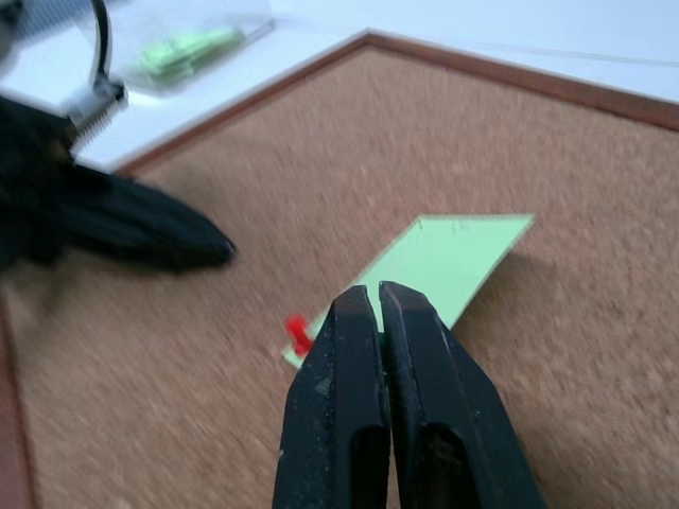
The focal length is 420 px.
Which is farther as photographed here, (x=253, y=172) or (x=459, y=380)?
(x=253, y=172)

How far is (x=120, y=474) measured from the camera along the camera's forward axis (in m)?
0.12

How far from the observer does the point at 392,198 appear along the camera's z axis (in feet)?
0.59

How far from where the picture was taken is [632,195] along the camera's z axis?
153mm

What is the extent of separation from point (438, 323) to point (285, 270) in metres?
0.10

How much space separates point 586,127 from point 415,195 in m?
0.08

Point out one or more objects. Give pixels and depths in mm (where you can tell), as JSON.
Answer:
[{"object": "note", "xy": [446, 263]}, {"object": "red pushpin", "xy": [299, 335], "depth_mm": 130}]

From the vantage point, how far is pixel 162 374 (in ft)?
0.47

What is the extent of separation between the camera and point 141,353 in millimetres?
152

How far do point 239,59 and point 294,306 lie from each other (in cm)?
28.5

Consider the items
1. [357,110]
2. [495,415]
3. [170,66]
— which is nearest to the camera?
[495,415]

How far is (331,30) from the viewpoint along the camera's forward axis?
14.10 inches

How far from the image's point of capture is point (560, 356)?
11.9cm

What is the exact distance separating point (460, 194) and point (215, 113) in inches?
6.88

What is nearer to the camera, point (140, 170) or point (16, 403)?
point (16, 403)

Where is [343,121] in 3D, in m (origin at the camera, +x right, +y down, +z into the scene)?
(0.005, -0.074, 0.233)

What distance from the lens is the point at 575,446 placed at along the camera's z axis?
10.3cm

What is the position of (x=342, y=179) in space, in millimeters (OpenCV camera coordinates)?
(3, -35, 197)
